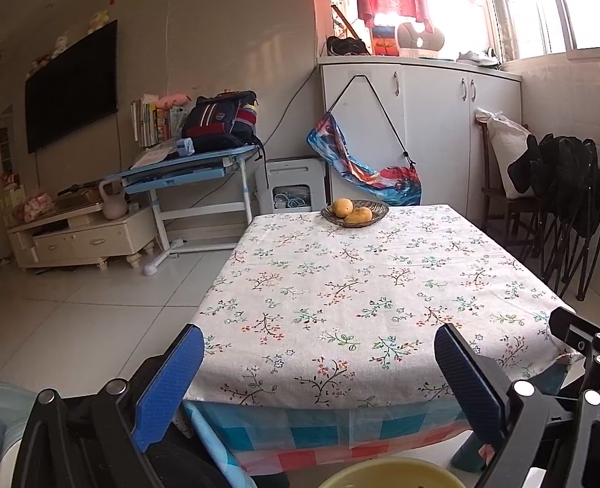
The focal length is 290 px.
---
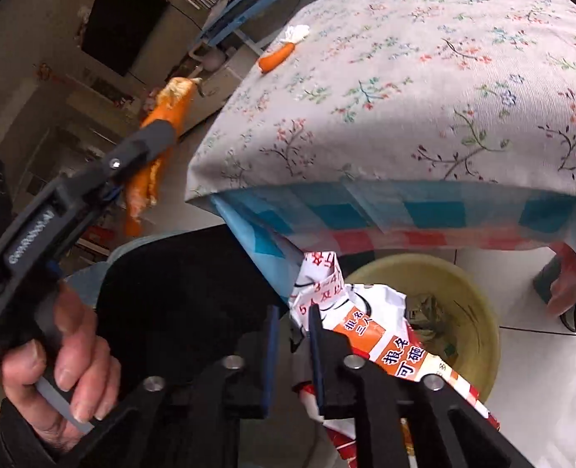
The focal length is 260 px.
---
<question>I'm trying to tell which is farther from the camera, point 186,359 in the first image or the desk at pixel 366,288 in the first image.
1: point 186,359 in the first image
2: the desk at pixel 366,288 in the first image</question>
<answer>2</answer>
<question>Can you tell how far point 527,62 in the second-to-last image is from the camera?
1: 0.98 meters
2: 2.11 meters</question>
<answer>1</answer>
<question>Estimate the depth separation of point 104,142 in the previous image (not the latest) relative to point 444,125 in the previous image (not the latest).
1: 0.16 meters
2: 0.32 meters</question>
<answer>2</answer>
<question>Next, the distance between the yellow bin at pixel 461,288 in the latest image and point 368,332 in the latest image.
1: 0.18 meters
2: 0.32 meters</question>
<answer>1</answer>
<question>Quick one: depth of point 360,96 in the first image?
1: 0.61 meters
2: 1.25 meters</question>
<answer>2</answer>
